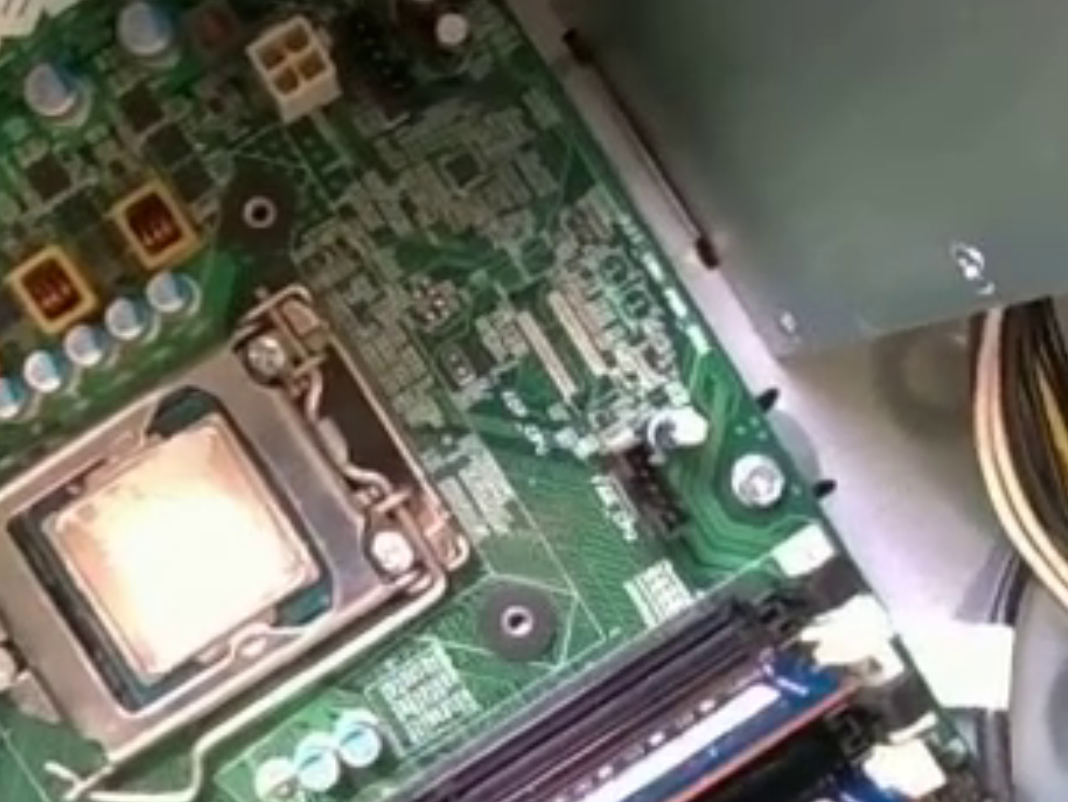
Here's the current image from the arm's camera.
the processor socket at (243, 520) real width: 4.7 cm.
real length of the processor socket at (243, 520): 6.8 cm.
